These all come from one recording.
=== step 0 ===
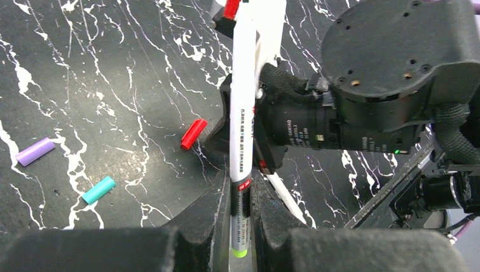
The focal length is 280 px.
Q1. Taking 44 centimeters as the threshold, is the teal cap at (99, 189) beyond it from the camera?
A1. No.

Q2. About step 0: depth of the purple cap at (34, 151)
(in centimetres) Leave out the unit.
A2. 25.4

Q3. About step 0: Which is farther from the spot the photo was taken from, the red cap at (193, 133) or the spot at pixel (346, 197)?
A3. spot at pixel (346, 197)

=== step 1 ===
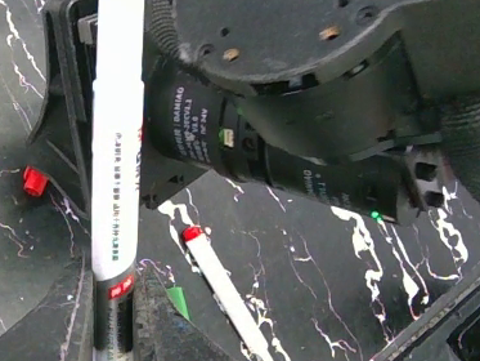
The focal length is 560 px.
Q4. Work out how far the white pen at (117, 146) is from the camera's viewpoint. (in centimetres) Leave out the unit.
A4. 11.0

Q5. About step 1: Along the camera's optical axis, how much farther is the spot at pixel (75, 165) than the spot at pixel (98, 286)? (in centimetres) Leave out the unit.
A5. 14.6

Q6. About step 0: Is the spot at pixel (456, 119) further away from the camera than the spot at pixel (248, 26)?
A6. Yes.

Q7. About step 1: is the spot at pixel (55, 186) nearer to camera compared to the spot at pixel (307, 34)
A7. No.

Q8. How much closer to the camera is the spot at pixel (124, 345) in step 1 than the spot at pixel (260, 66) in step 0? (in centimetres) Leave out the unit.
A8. 9.1

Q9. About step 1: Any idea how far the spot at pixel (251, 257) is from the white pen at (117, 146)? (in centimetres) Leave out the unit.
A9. 29.2

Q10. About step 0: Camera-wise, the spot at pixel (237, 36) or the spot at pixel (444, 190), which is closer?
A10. spot at pixel (237, 36)

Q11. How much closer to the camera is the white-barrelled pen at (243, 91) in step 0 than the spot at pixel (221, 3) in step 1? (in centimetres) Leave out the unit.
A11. 2.6

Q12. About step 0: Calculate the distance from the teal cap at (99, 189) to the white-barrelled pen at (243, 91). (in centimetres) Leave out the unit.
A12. 22.2

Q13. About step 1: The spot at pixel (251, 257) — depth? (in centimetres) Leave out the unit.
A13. 39.5

